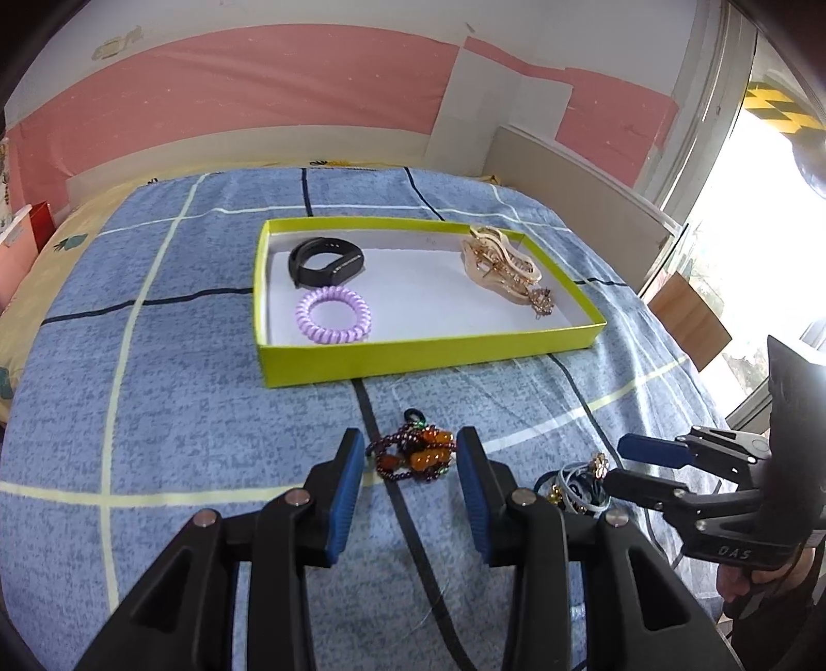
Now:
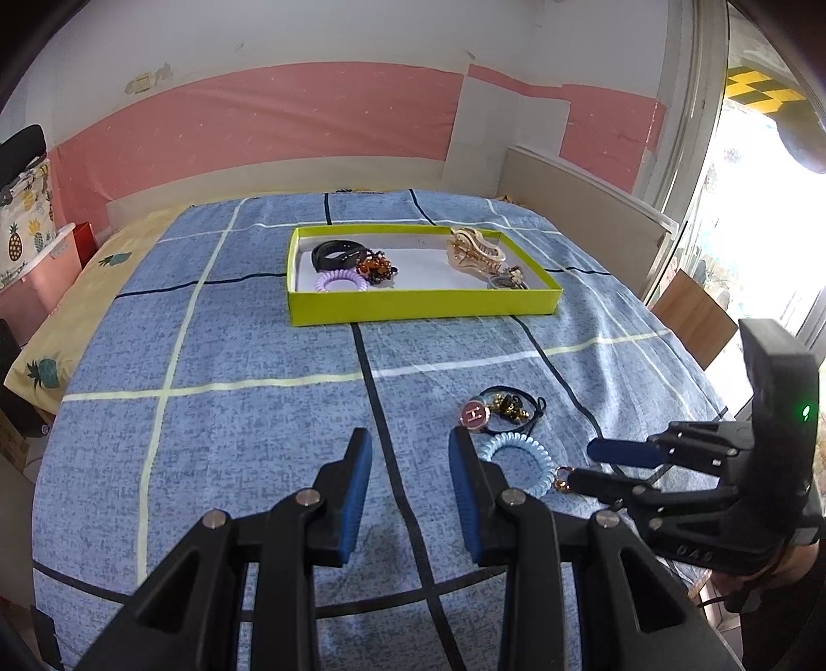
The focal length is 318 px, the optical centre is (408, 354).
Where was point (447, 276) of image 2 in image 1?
[470, 295]
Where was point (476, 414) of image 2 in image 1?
hidden
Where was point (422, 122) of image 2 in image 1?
[409, 93]
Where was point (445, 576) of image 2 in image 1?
out of view
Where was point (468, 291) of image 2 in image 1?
[514, 335]
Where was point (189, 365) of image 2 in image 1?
[128, 454]
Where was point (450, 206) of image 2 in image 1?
[453, 191]
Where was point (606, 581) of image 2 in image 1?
on the gripper
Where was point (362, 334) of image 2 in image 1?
[371, 400]
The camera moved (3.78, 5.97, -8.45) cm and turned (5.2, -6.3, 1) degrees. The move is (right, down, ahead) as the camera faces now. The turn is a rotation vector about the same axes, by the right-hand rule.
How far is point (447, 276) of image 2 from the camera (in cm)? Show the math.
In image 1: (470, 295)
Lens distortion: small
Without the rotation = (470, 295) rotated by (-5.2, 6.3, -1) degrees = (505, 322)
Shift in x = 505 - 447 = 58 px
Pixels from centre = 505 - 408 = 97 px
Depth = (focal length · move right - pixels from centre · move ahead) / shift = (318 · 3.78 - 97 · (-8.45)) / 58 = (1202.04 - (-819.65)) / 58 = 2021.69 / 58 = 34.9 cm
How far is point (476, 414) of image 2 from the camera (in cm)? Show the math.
In image 1: hidden, so can't triangulate
Depth by eye ≈ 20.6 cm
